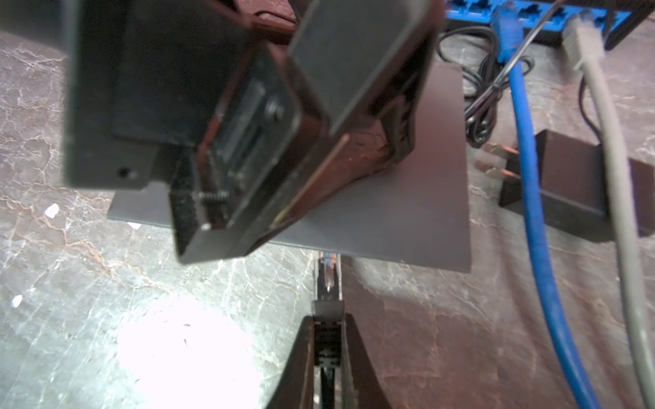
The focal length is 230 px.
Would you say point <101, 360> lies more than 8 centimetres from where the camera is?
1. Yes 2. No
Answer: 1
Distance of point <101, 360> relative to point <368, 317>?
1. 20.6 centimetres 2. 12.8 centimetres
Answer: 2
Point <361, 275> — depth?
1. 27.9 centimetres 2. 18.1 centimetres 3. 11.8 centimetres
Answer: 3
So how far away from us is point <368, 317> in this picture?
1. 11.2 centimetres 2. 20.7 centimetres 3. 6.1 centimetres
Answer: 1
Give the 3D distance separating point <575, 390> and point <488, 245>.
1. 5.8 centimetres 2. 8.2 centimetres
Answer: 1
